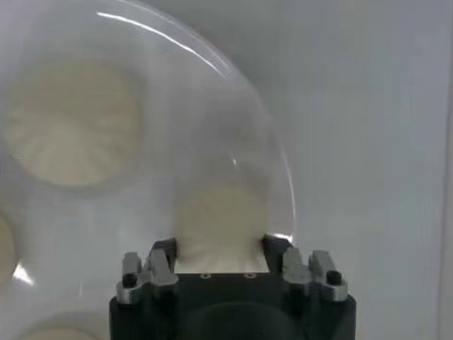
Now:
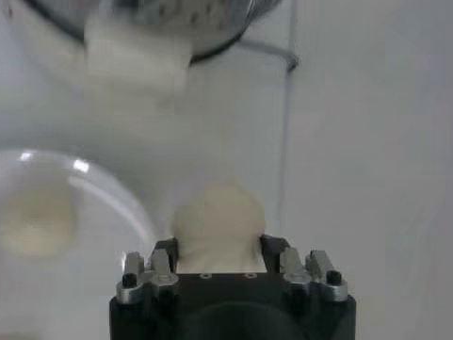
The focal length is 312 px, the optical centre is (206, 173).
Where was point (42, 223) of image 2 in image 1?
[85, 132]
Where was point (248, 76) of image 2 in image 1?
out of view
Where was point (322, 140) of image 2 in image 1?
out of view
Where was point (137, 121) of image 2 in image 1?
out of view
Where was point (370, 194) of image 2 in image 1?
out of view
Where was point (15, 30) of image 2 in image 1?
out of view
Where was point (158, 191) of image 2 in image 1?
[268, 67]
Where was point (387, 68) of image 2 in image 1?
out of view
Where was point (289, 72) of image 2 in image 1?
out of view
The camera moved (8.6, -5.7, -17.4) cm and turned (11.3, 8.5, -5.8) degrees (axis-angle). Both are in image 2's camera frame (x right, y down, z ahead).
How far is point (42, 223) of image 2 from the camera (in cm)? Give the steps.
Match in image 1: (85, 132)
Lens distortion: small
Corrected for the turn = (85, 132) rotated by (-11.3, -8.5, 5.8) degrees = (32, 178)
Shift in y = 178 - 223 = -45 px
Pixels from centre = 178 - 173 = 5 px
Depth = (focal length * move down - pixels from centre * move ahead) / shift = (312 * (-5.7) - 5 * (-17.4)) / (-45) = (-1778.4 - (-87)) / (-45) = -1691.4 / (-45) = 37.6 cm
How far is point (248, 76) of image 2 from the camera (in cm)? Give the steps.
Match in image 1: out of view, so can't triangulate
Estimated depth: about 52.6 cm
